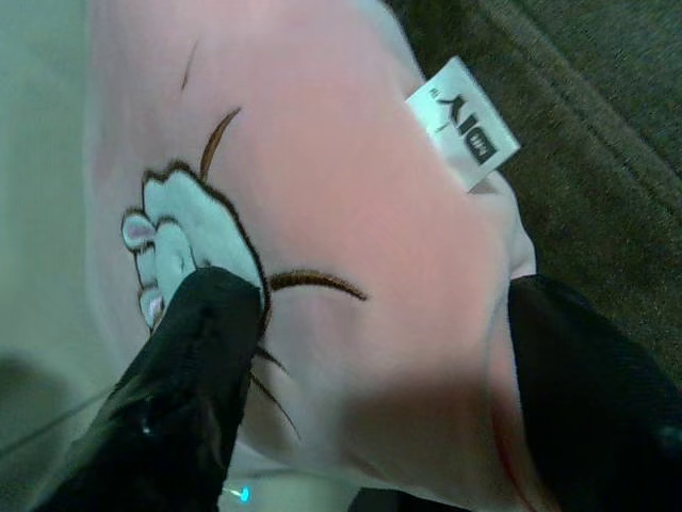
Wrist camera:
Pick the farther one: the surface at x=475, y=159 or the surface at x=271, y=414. the surface at x=271, y=414
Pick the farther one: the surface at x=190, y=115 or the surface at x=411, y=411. the surface at x=190, y=115
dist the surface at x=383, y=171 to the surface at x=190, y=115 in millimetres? about 57 mm
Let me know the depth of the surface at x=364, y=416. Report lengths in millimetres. about 93 mm
